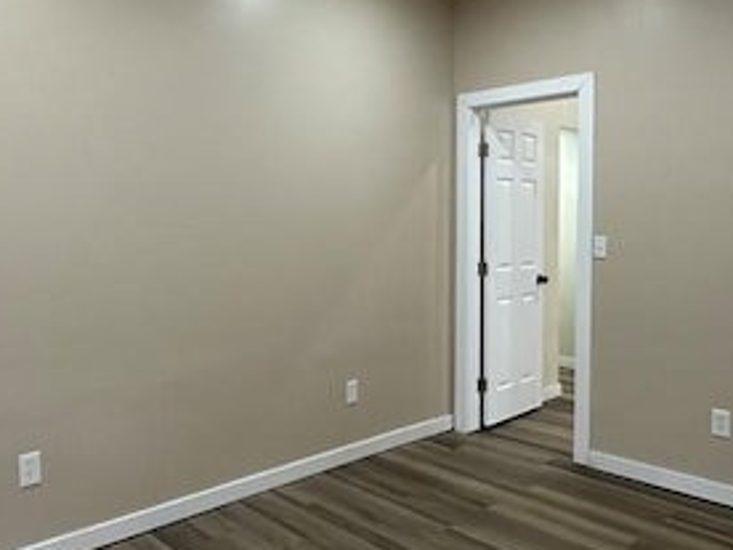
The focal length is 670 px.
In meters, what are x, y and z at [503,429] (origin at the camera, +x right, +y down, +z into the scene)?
(0.90, 1.03, 4.69)

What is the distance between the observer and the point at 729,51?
11.0 ft

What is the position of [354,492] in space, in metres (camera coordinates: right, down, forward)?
(-0.08, 1.12, 3.56)

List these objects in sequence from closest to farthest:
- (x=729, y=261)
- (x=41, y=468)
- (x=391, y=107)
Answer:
1. (x=41, y=468)
2. (x=729, y=261)
3. (x=391, y=107)

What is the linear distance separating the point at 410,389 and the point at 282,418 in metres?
1.04

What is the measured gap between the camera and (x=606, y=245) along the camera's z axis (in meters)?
3.85

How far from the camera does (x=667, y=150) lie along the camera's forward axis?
11.8 feet

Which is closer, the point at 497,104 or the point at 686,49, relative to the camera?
the point at 686,49

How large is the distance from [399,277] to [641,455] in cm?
165

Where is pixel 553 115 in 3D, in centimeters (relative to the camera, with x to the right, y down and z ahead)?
(148, -129, 545)

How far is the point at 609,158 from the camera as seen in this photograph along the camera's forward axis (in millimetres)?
3794

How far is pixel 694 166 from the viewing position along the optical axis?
3.51 metres

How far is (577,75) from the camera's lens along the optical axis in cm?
388

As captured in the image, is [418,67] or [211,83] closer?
[211,83]

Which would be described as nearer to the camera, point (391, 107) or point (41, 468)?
point (41, 468)

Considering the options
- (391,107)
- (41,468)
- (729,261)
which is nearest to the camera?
(41,468)

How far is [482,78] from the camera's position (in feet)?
14.1

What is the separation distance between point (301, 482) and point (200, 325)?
108cm

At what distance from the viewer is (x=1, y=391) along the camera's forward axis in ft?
8.37

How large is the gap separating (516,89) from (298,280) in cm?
180

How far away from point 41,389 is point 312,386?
4.88 feet

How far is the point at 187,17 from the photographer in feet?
9.96

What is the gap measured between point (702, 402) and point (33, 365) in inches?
125
